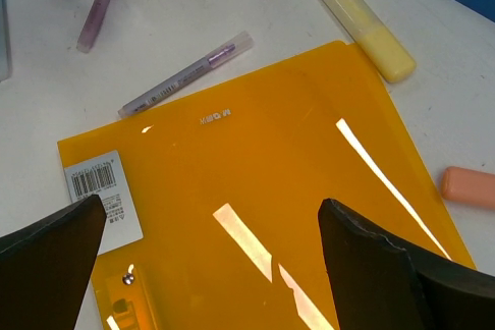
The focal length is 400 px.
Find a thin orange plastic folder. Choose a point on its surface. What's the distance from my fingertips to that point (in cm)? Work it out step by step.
Where the fingertips would meet: pixel (210, 207), depth ≈ 14.9 cm
Thin orange plastic folder: pixel (217, 304), depth ≈ 26.7 cm
Forward = object depth − fingertip depth = 26.7 − 14.9 = 11.8 cm
Right of the fingertips ≈ 0.0 cm
Down from the fingertips ≈ 7.8 cm
Total distance = √(forward² + right² + down²) = √(11.8² + 0.0² + 7.8²) = 14.1 cm
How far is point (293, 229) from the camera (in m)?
0.277
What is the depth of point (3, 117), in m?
0.330
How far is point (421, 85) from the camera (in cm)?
29.9
